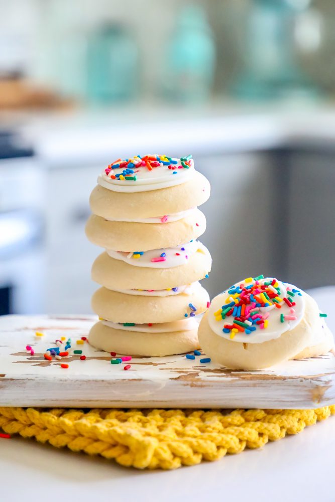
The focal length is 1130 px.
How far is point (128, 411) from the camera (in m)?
0.576
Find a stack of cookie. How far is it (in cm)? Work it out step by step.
Pixel: (149, 256)
Edge pixels: (146, 355), (152, 155)
Apparent span = √((152 - 146)² + (355 - 155)²) = 200 px
True span ≈ 10.8 cm
Depth = focal length · true span / apparent span = 1130 · 10.8 / 200 = 61.0 cm
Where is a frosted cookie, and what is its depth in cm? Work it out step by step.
Pixel: (152, 268)
Edge pixels: (92, 274), (210, 262)
Apparent span = √((210 - 92)² + (274 - 262)²) = 119 px
True span ≈ 6.4 cm
Depth = focal length · true span / apparent span = 1130 · 6.4 / 119 = 60.8 cm
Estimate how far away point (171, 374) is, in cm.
57.8
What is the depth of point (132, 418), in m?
0.564
